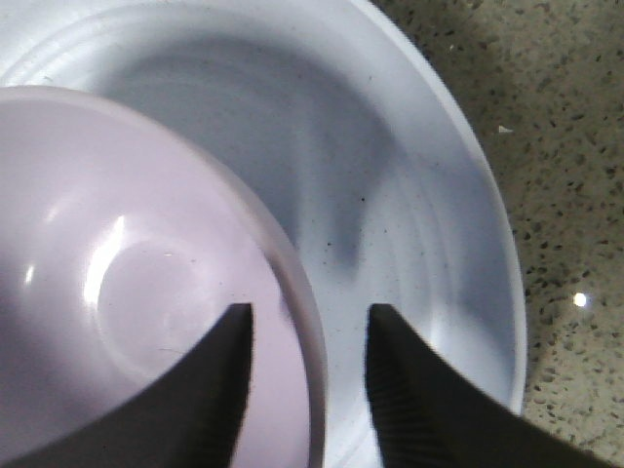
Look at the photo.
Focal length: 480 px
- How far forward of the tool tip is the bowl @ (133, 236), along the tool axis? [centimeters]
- ~4.0 centimeters
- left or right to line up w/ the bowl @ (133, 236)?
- left
